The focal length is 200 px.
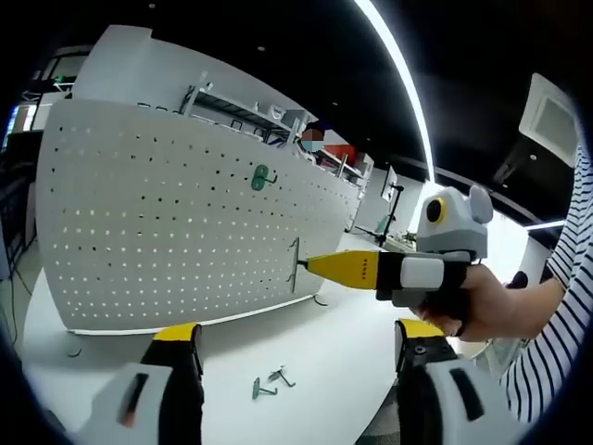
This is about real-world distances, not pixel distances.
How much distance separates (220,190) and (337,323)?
0.465 m

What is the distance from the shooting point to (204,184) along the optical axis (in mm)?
255

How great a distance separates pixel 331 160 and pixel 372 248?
7.391 ft

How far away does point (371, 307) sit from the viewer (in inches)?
25.90

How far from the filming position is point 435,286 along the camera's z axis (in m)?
0.107

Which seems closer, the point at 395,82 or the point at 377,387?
the point at 377,387

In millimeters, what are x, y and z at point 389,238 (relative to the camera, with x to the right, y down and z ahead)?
(1649, 137, 3257)

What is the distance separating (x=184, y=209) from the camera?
24.9 centimetres

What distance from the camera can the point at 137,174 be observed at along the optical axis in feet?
0.590

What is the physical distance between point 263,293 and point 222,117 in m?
2.684

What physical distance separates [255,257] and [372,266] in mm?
293

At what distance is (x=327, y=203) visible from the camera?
0.478 m

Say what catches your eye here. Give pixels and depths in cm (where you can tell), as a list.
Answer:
- white worktop (316,358): 36.3 cm
- white pegboard mounting plate (176,222): 24.5 cm
- thin metal hook (295,264)

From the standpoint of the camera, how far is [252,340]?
0.361 metres

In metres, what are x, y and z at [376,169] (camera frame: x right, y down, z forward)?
(2.297, -1.803, 5.196)

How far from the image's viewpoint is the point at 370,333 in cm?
50.0

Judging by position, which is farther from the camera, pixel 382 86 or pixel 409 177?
pixel 409 177

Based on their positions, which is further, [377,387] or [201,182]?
[377,387]
